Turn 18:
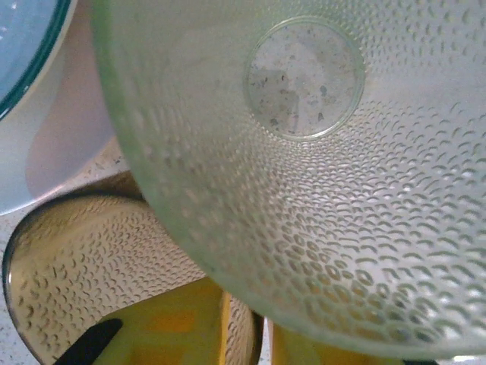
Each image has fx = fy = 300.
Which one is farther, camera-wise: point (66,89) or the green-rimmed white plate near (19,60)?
Point (66,89).
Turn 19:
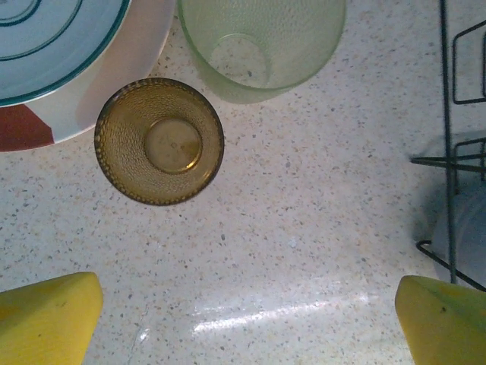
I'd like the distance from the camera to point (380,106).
0.266m.
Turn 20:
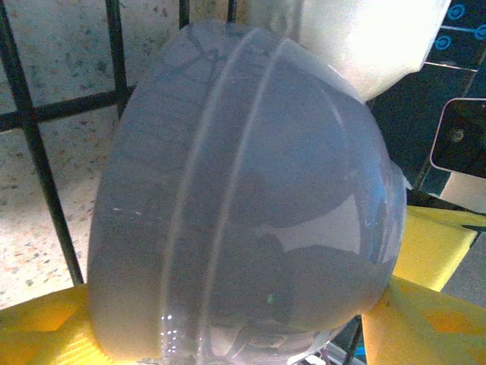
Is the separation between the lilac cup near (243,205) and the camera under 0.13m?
Yes.
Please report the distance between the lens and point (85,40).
0.094m.
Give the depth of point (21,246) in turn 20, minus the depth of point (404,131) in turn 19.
-0.171m.
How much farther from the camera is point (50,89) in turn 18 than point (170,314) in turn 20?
0.064m.
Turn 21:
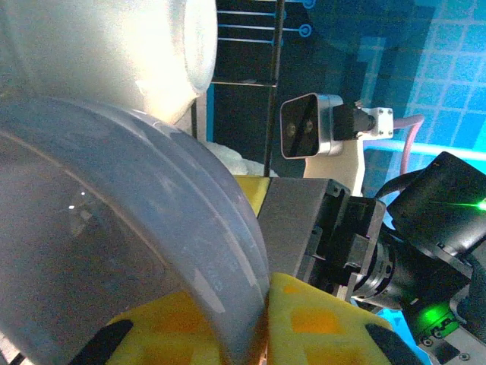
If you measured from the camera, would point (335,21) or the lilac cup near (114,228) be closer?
The lilac cup near (114,228).
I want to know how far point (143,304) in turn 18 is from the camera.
0.070m.
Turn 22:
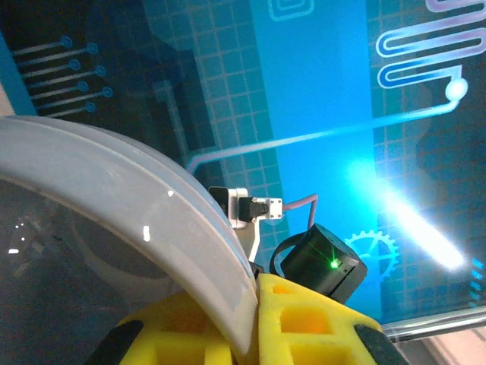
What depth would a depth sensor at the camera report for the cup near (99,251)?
0.119m.
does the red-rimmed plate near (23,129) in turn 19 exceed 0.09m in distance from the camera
Yes.
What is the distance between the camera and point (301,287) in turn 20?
0.065m.
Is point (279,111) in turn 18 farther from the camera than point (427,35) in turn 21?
No.
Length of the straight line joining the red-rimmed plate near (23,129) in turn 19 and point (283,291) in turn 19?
0.246m.
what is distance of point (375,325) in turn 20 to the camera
0.076m.
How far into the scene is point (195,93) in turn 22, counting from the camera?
0.531m.
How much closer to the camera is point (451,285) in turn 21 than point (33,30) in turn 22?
0.282m.
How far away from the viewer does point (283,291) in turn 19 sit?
0.273m.
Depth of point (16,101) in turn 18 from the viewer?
0.097m.
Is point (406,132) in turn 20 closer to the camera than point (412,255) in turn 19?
No.
